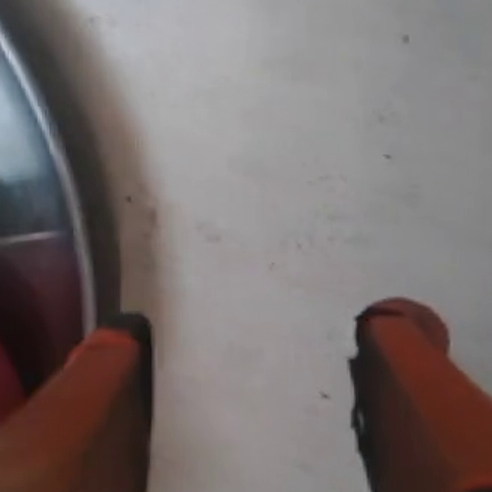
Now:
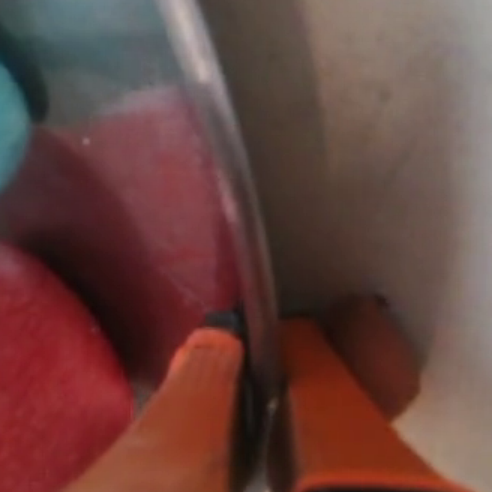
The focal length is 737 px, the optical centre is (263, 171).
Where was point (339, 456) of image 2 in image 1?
on the gripper
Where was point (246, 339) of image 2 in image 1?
on the gripper
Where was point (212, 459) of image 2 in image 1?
on the gripper
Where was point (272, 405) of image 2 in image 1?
on the gripper
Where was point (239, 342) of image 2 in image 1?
on the gripper
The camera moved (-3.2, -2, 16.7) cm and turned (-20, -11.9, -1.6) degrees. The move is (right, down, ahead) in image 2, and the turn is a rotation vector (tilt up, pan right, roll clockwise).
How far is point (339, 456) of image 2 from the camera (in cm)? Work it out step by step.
Same point in image 1: it moves with the camera, so can't triangulate
Depth ≈ 7.7 cm
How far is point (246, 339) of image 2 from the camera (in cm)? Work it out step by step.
Same point in image 1: it moves with the camera, so can't triangulate
Depth ≈ 10.5 cm
